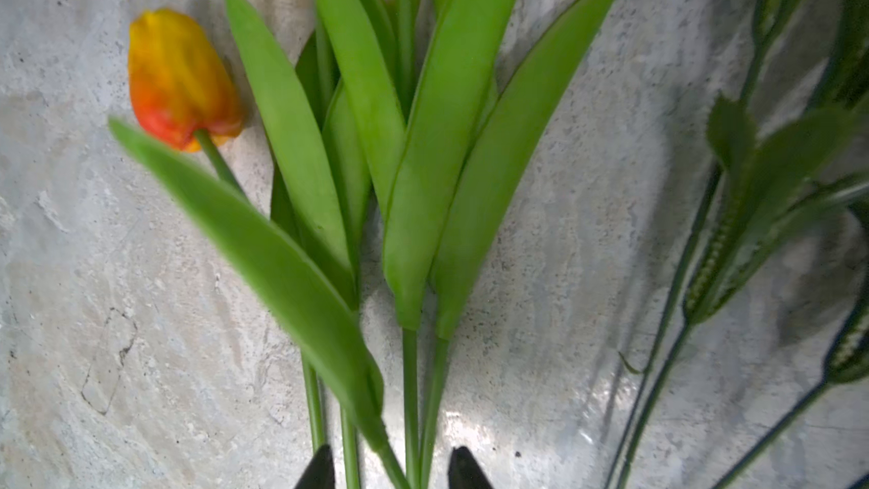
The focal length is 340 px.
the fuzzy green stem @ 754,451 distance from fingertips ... 11cm
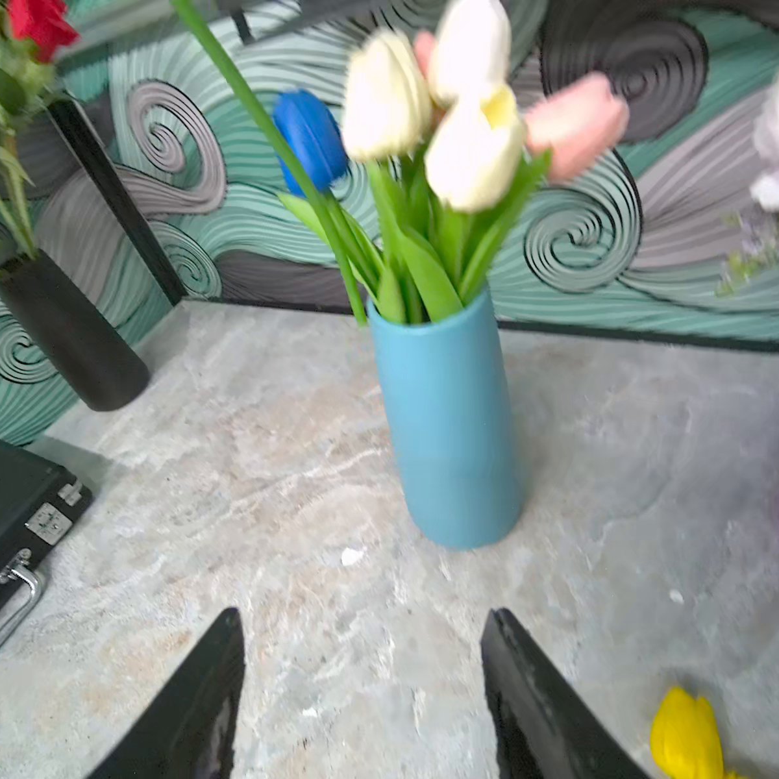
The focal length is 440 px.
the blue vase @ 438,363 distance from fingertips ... 18cm
